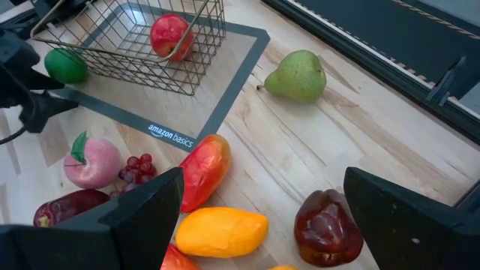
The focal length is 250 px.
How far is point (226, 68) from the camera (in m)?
0.466
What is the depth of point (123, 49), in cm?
53.6
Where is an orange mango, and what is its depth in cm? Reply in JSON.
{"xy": [220, 232], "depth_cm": 28.5}
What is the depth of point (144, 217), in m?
0.071
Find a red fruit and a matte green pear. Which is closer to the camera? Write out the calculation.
Red fruit: at (170, 25), depth ≈ 42.0 cm
Matte green pear: at (295, 82), depth ≈ 35.7 cm
Compare the depths: 35.7 < 42.0
Closer to the camera: matte green pear
